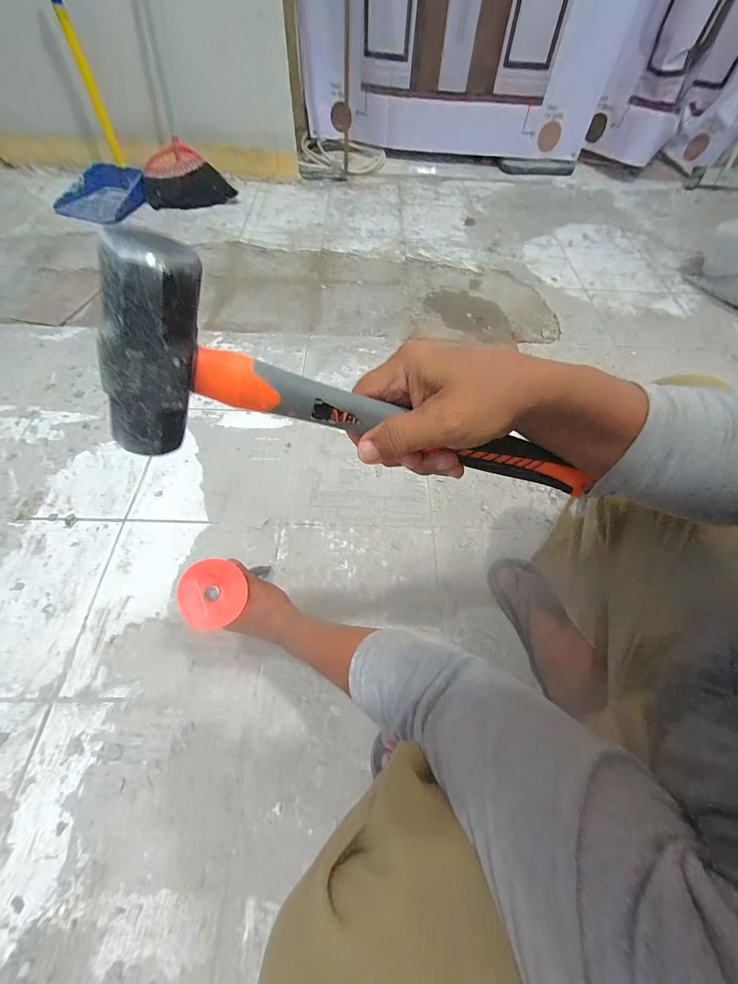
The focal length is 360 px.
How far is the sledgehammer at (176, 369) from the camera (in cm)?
23.2
